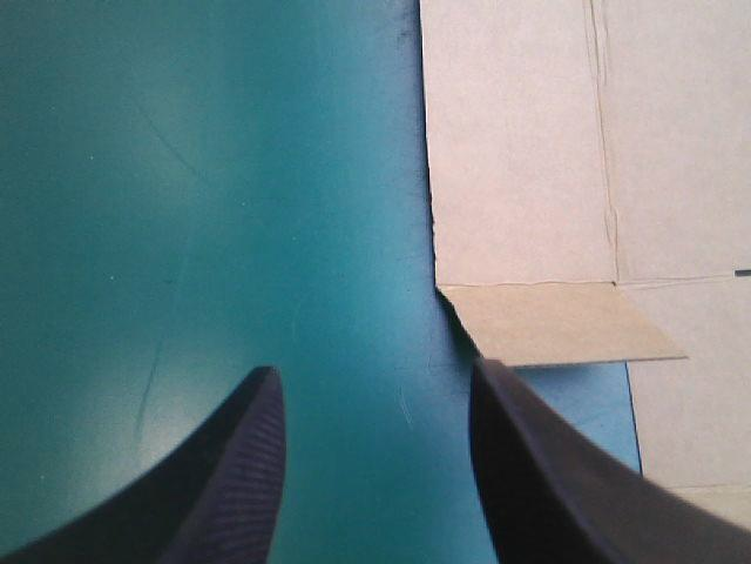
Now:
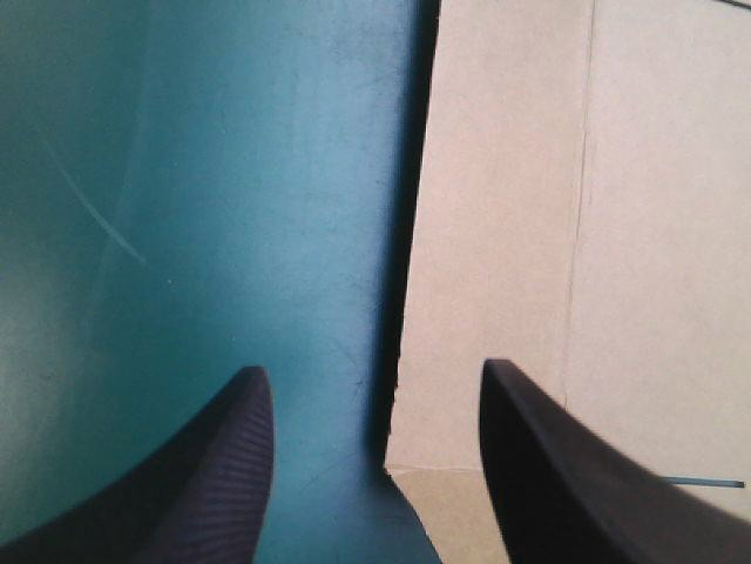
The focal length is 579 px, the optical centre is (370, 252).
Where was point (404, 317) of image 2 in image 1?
[432, 166]
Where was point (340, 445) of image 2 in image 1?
[394, 275]
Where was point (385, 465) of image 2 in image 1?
[436, 285]
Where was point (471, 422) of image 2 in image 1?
[509, 244]
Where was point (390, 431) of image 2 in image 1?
[436, 258]
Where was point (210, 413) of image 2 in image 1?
on the gripper
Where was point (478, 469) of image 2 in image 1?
[523, 283]
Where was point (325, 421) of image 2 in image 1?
[378, 257]
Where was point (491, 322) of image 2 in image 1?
[514, 158]
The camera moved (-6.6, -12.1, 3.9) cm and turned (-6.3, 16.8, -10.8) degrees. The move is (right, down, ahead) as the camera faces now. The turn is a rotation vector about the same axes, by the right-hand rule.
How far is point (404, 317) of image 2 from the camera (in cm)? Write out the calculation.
In image 1: (432, 166)
Lens distortion: small
With the camera's turn undone = (432, 166) rotated by (6.3, -16.8, 10.8) degrees = (283, 96)
Parallax in y = 96 - 317 = -221 px
Pixels from centre = 96 - 252 = -156 px
Depth = (focal length × move down - pixels from centre × move ahead) / parallax = (579 × (-12.1) - (-156) × 3.9) / (-221) = (-7005.9 - (-608.4)) / (-221) = -6397.5 / (-221) = 28.9 cm
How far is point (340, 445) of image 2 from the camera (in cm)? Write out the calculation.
In image 1: (394, 275)
Lens distortion: small
With the camera's turn undone = (394, 275) rotated by (6.3, -16.8, 10.8) degrees = (223, 199)
Parallax in y = 199 - 445 = -246 px
Pixels from centre = 199 - 252 = -53 px
Depth = (focal length × move down - pixels from centre × move ahead) / parallax = (579 × (-12.1) - (-53) × 3.9) / (-246) = (-7005.9 - (-206.7)) / (-246) = -6799.2 / (-246) = 27.6 cm
